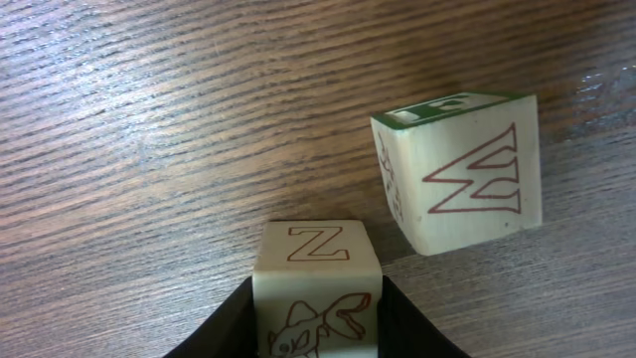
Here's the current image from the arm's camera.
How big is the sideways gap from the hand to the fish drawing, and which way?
left: 0.1 cm
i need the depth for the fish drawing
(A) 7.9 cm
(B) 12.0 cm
(A)
